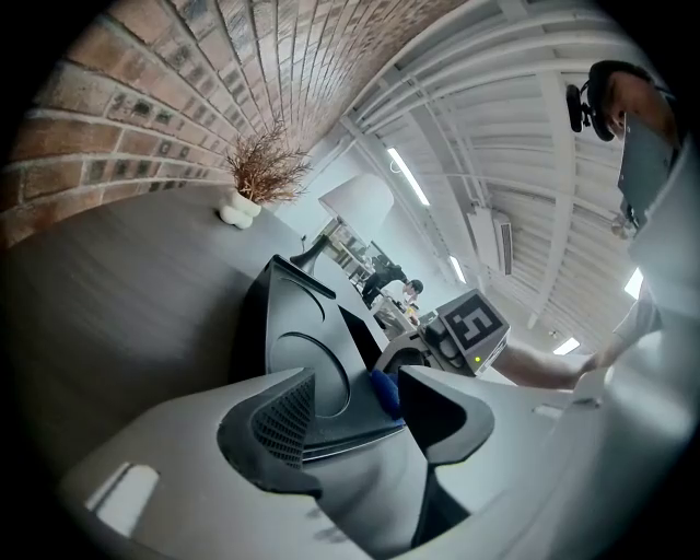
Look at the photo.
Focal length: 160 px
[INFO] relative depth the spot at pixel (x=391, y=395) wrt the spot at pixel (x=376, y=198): -28 cm
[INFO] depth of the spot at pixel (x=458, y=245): 349 cm
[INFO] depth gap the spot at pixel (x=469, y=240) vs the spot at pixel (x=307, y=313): 264 cm
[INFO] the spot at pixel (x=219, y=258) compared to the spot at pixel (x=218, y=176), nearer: the spot at pixel (x=219, y=258)
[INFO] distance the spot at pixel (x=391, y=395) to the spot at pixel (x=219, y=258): 34 cm
